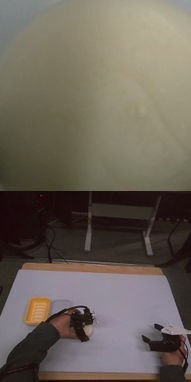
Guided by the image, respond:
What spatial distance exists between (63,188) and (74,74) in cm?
2.6

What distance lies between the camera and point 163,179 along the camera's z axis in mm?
67

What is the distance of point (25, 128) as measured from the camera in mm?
69

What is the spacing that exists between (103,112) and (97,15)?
2.2 cm

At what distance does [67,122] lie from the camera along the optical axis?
0.216ft

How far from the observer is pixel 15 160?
0.071 meters

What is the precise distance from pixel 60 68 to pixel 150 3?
2.7 cm

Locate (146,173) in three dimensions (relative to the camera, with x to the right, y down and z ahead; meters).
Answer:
(0.011, 0.017, 0.067)

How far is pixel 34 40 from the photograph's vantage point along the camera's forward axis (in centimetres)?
6.9

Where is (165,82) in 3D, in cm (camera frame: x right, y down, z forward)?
(1.5, -0.3, 6.6)

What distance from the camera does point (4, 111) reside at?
0.231 feet

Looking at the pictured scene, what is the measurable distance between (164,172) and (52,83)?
3.2 centimetres

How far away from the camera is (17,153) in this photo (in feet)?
0.231

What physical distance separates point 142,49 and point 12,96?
32mm

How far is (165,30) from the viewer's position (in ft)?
0.223

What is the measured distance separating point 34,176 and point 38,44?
0.031 metres

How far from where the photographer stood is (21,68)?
0.226 feet

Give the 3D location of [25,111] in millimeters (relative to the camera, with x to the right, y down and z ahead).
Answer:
(-16, 4, 68)
